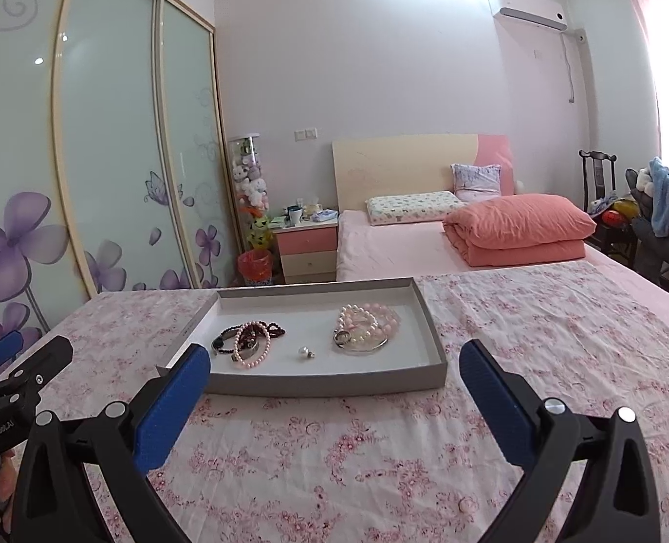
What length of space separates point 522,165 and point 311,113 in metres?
1.865

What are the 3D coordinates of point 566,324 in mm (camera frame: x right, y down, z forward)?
(320, 77, 320)

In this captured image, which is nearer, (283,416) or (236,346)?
(283,416)

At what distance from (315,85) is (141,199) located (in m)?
1.564

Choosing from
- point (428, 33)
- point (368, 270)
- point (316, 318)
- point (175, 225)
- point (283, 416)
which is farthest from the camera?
point (428, 33)

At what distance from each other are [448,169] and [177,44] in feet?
7.241

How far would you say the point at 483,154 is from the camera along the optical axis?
207.7 centimetres

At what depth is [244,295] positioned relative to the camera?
0.481 m

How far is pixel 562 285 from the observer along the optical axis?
0.414 m

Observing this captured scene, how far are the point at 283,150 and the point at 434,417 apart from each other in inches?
91.16

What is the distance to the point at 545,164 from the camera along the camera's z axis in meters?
2.120

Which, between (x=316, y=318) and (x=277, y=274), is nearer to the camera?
(x=316, y=318)

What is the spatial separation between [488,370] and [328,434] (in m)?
0.207

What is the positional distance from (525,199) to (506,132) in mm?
1289

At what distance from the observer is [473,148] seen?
2073 millimetres

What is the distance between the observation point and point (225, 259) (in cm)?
219.1

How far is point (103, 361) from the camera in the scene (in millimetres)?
353

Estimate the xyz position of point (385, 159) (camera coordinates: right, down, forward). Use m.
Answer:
(0.392, -0.853, 2.158)

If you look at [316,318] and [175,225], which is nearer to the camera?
[316,318]

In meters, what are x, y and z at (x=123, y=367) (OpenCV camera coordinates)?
(-0.307, 0.143, 0.343)

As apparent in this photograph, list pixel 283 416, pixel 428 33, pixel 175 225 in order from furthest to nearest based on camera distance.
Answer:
1. pixel 428 33
2. pixel 175 225
3. pixel 283 416

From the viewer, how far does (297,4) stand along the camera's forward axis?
5.629 ft

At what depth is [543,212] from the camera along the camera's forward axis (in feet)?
3.607
